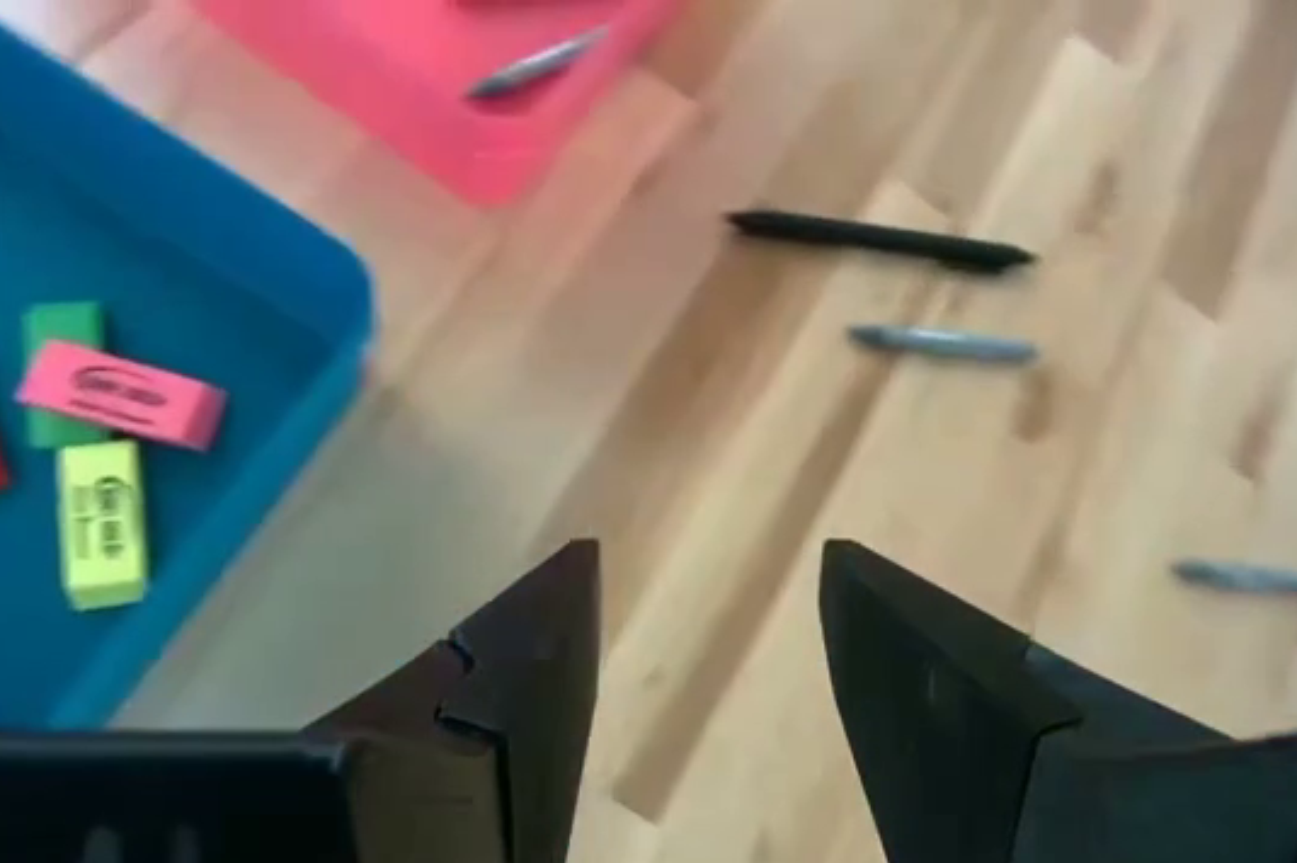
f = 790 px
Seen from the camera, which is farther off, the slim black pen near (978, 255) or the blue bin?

The slim black pen

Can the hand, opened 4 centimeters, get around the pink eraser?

Yes

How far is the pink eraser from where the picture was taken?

24.1 centimeters

